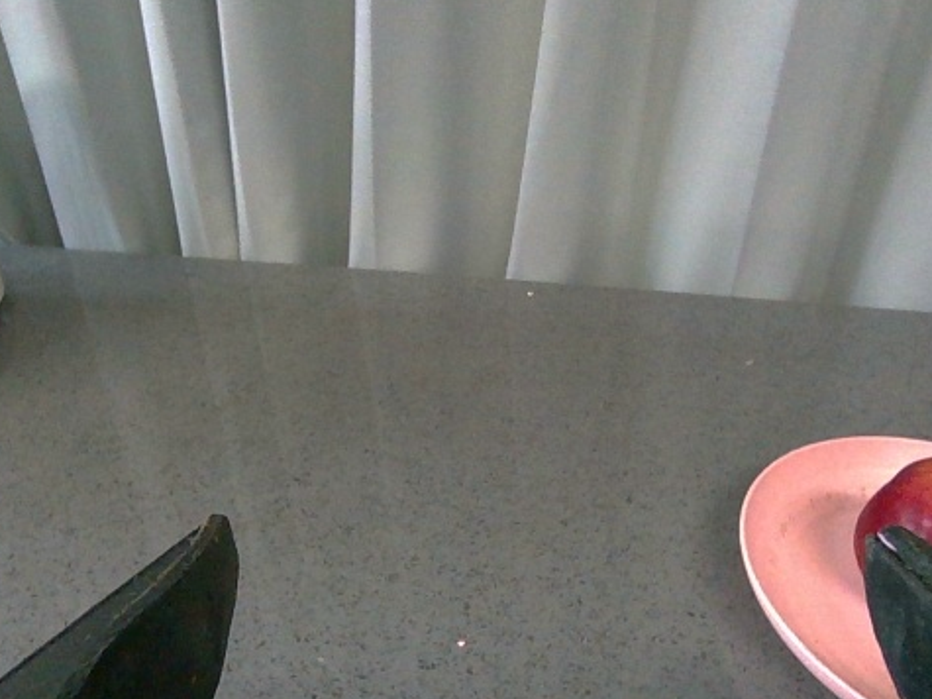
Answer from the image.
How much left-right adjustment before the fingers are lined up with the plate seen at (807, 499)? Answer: 19.1 centimeters right
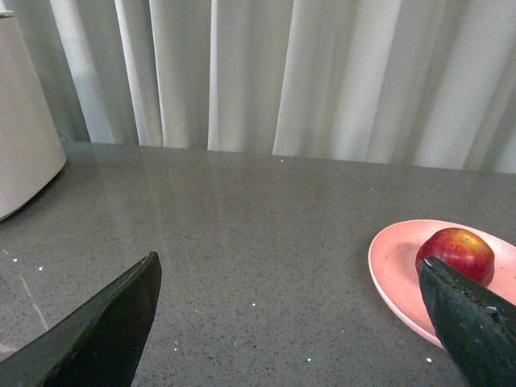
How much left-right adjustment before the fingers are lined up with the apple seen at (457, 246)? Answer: 22.4 centimeters right
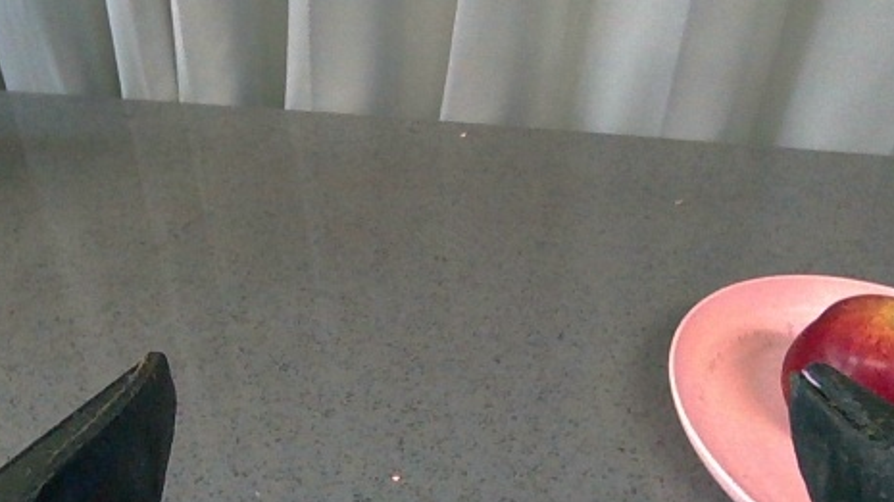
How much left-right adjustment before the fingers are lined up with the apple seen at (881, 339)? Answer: 22.3 centimeters right
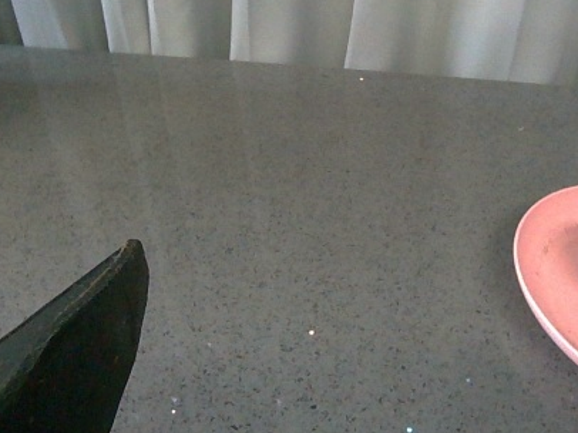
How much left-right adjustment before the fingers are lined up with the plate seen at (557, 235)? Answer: 18.5 centimeters right
